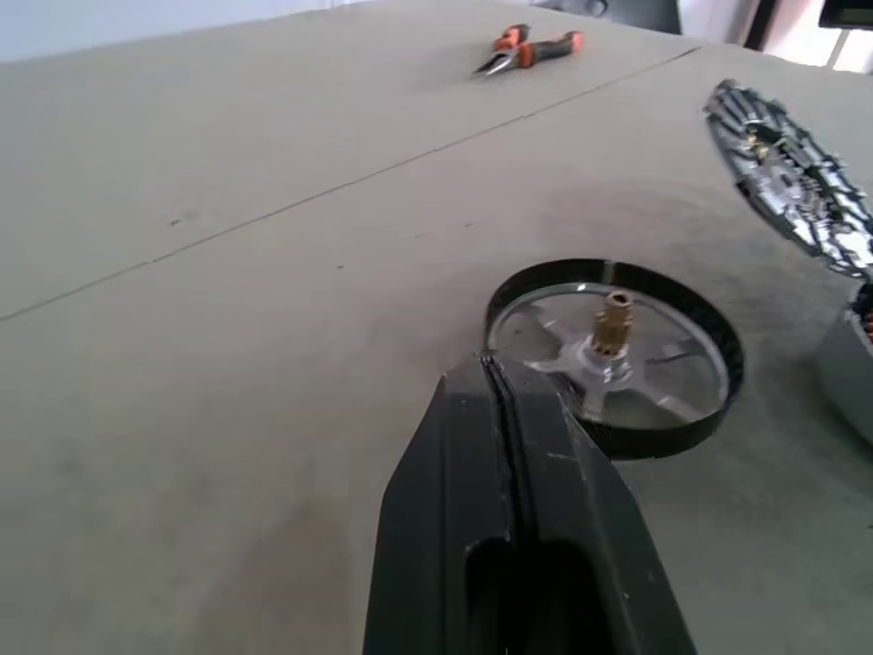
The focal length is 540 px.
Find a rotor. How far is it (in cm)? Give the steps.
Pixel: (614, 352)
Edge pixels: (532, 268), (713, 427)
Span in the image = sqrt((713 - 532)^2 + (427 - 268)^2) = 241 px
True span: about 8.7 cm
Depth = focal length * true span / span in the image = 540 * 8.7 / 241 = 19.5 cm
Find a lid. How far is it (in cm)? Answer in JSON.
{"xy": [791, 163], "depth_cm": 20.7}
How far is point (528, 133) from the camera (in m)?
0.354
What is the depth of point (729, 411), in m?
0.180
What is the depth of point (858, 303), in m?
0.177
